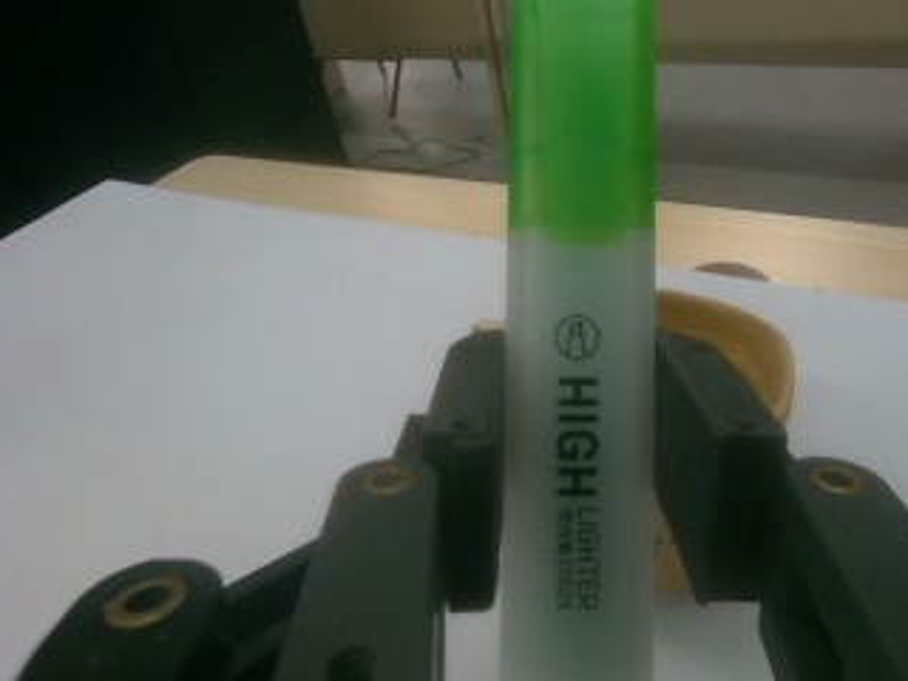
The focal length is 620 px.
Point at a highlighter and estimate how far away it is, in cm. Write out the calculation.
Pixel: (577, 560)
Opposite edges: (505, 339), (652, 341)
Size in pixels = √((652 − 505)² + (341 − 339)²) = 147 px
Real size ≈ 2.0 cm
Distance = focal length × real size / size in pixels = 620 × 2.0 / 147 = 8.4 cm
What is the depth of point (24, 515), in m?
0.279
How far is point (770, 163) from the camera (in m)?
1.638
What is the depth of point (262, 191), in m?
0.528
